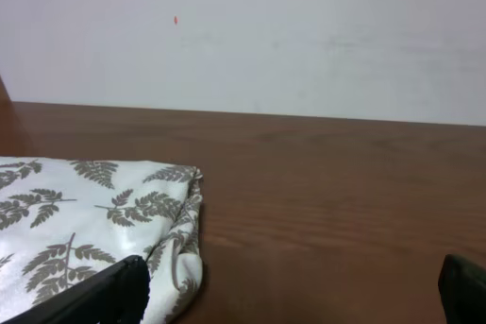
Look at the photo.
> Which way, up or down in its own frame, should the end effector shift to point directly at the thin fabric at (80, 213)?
down
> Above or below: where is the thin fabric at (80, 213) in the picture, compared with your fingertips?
above
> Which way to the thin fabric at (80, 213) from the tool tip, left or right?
left
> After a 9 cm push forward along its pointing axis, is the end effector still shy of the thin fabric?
yes
